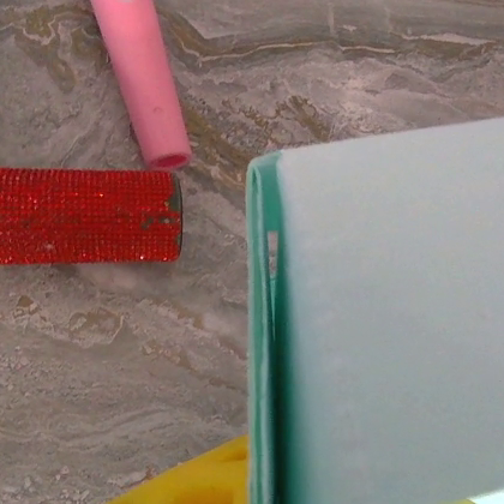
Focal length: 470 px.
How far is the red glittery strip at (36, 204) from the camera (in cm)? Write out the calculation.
True span ≈ 3.6 cm
Endpoints: (36, 169), (36, 263)
Apparent span = 263 - 169 = 94 px
Distance = focal length × true span / apparent span = 470 × 3.6 / 94 = 18.0 cm
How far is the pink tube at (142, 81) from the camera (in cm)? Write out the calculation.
True span ≈ 2.5 cm
Endpoints: (120, 89), (171, 72)
Apparent span = √((171 - 120)² + (89 - 72)²) = 54 px
Distance = focal length × true span / apparent span = 470 × 2.5 / 54 = 21.8 cm
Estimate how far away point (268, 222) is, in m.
0.063
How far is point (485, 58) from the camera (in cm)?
30.9
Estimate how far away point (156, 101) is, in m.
0.212
